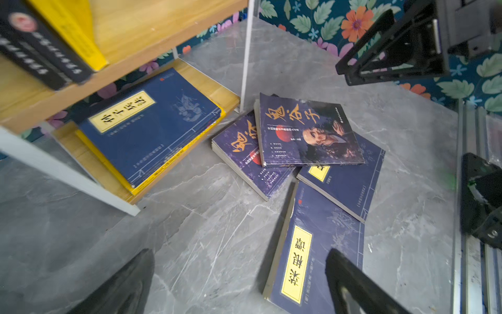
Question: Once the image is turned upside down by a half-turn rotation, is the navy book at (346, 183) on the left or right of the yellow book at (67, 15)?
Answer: left

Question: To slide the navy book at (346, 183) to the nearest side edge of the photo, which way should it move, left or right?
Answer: right

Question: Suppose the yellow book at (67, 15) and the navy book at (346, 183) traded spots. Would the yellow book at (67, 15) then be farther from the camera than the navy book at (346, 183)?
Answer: yes

